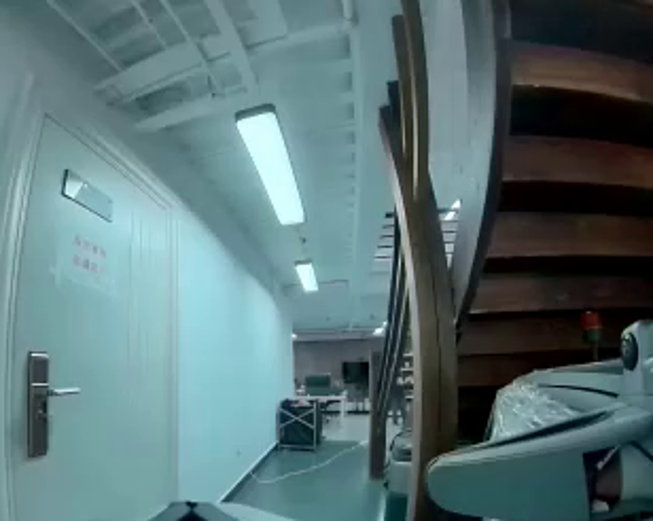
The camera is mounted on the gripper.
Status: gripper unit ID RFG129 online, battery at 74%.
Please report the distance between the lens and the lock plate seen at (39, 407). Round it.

I'd say 58cm.

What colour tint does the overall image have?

A cool blue-green tint

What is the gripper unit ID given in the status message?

RFG129

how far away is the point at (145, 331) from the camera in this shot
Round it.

122cm or so.

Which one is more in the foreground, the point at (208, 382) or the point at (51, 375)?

I'd say the point at (51, 375).

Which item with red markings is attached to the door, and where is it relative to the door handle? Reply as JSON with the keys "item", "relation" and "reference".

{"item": "paper sign with red markings", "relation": "above", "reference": "door handle"}

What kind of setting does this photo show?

It shows an indoor hallway beside a staircase, leading to what looks like an office or work area.

